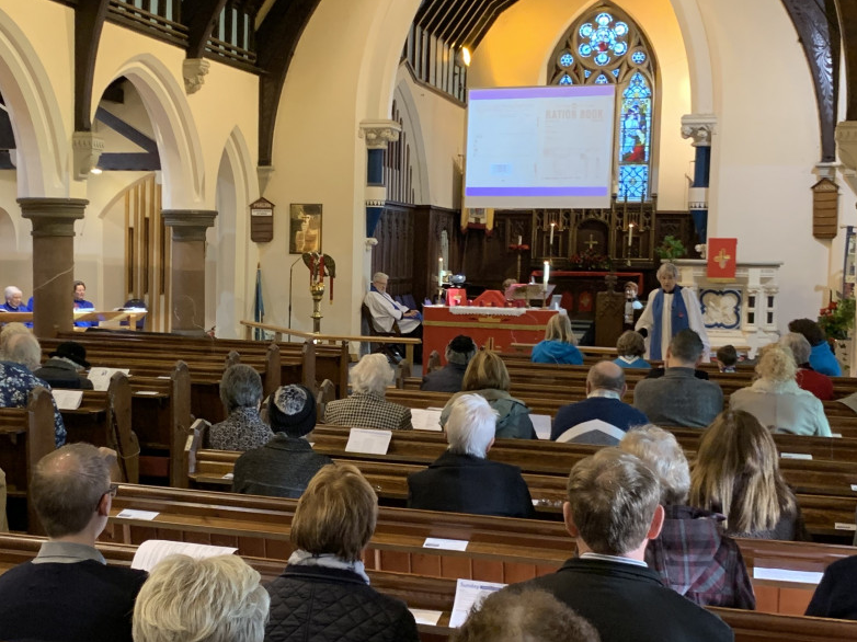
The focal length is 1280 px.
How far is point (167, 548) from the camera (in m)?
3.514
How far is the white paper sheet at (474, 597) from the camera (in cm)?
315.2
